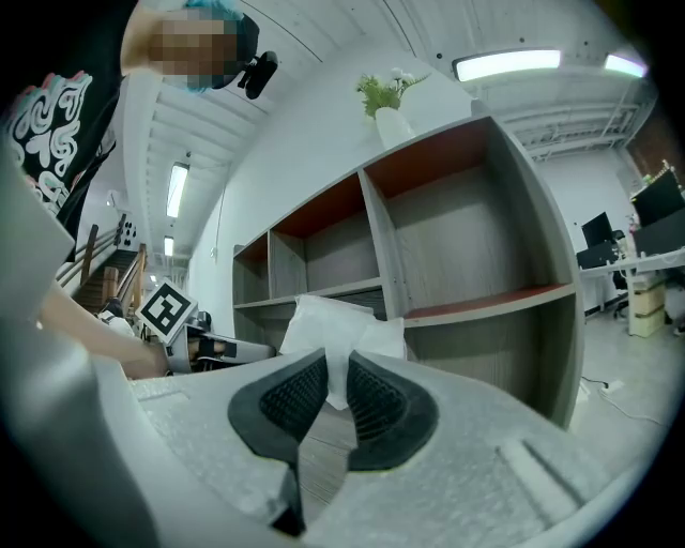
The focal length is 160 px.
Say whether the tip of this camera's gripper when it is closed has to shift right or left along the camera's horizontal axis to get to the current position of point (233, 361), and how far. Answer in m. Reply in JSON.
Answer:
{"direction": "left", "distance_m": 0.129}

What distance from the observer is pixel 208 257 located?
1518mm

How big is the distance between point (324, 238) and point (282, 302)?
0.757 ft

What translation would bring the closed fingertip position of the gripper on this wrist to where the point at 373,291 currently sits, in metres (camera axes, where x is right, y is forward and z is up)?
(0.082, 0.254, 0.007)

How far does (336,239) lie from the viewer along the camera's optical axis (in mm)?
459

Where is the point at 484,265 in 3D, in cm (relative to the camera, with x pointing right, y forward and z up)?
(27.0, 24.3, 1.1)

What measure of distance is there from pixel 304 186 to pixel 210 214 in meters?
2.077

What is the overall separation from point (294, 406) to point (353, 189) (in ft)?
1.173

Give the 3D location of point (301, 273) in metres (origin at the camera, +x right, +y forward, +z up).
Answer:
(-0.123, 0.501, -0.006)

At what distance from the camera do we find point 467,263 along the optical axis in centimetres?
26.3

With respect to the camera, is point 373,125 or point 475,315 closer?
point 475,315

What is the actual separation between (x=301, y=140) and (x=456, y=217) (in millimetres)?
751

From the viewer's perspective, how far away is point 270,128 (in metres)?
0.930

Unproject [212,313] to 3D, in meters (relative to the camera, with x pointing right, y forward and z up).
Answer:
(-1.212, 1.275, -0.395)

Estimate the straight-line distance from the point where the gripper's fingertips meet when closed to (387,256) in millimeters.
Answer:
182

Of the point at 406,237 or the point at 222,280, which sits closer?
the point at 406,237

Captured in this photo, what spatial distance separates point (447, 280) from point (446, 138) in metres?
0.258

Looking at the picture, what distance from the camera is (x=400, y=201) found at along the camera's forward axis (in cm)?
35.0

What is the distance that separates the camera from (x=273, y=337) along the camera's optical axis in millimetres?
600

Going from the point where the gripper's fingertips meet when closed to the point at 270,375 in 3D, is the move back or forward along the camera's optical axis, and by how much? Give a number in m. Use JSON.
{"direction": "back", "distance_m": 0.044}

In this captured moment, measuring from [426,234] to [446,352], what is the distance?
24.7cm

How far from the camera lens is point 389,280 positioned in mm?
226

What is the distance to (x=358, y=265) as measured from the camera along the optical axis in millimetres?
409

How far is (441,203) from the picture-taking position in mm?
296

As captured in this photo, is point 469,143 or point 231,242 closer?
point 469,143

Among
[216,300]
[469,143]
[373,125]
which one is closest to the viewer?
[469,143]

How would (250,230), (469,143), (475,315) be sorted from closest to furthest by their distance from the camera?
(475,315), (469,143), (250,230)
